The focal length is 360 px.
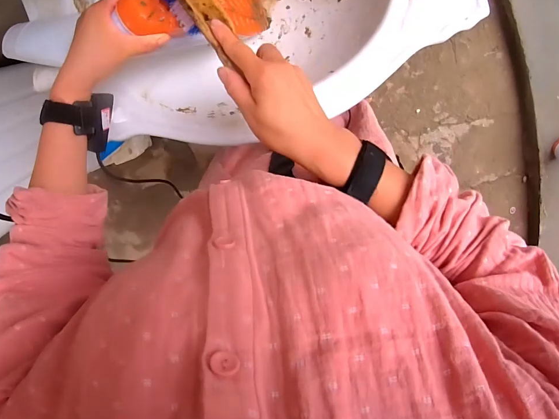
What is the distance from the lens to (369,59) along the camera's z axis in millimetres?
395

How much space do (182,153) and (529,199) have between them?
55.40 inches

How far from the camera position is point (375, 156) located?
29.6 cm

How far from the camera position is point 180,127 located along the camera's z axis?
0.462 meters

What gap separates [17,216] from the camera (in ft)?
0.880

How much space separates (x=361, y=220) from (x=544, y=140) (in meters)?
1.177

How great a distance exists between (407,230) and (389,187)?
0.040m

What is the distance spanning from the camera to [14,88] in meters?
0.626

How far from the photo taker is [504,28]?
89.6 centimetres

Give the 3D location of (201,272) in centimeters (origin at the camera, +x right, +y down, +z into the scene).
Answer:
(-4.8, 4.0, 21.6)

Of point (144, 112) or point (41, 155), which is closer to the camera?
point (41, 155)

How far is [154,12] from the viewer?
300 millimetres

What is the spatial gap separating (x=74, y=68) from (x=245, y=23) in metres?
0.225

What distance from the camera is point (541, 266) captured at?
0.789ft

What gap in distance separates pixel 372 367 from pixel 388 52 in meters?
0.360

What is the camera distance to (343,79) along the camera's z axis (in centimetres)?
41.2

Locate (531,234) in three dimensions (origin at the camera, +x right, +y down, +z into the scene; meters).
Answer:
(1.055, 0.115, 1.206)

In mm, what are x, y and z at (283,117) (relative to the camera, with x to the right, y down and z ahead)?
(4, -78, 295)

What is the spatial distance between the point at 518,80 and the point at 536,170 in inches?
12.78

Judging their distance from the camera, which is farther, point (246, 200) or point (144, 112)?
point (144, 112)
